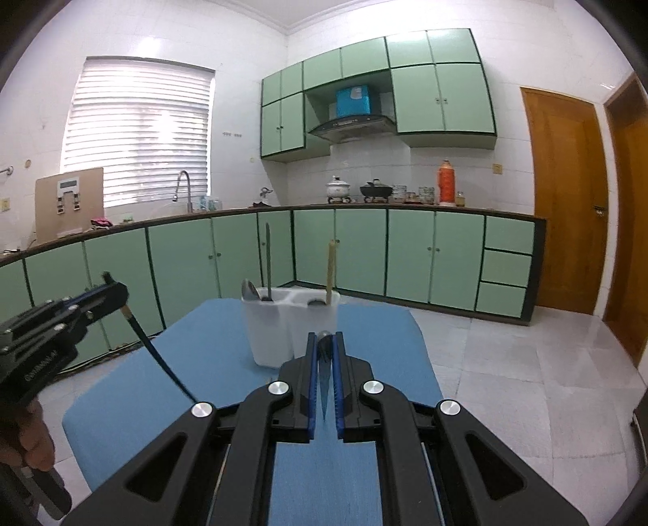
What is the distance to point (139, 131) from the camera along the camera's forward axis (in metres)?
1.335

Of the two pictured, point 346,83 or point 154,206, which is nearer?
point 154,206

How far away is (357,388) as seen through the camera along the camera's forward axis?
8.0 centimetres

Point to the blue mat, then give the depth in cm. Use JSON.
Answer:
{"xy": [203, 364], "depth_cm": 38.6}

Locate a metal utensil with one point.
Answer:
(324, 376)

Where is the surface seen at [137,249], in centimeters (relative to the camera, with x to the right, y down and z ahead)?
(-110.4, -15.7, 117.0)

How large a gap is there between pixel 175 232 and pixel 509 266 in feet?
7.199

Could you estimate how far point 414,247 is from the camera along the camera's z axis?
5.600 feet

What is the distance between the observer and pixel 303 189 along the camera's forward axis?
2.784 meters

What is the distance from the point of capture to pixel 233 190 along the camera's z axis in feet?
7.445

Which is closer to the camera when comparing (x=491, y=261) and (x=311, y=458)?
(x=311, y=458)

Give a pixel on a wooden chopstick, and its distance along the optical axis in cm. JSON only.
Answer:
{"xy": [330, 269], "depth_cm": 30.5}

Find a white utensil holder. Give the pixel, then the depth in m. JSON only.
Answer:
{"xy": [284, 324], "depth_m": 0.370}

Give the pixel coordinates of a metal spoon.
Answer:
(268, 259)

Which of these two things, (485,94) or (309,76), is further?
(309,76)

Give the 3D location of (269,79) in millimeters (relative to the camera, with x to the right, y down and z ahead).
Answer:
(-628, -2256, 2139)

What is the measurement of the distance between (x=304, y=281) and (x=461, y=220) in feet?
4.960

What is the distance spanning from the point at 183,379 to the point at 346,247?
5.892 ft

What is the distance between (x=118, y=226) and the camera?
1.039m

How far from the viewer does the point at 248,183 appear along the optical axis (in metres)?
2.409

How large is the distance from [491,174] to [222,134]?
2.517 m

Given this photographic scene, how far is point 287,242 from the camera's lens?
2294 millimetres
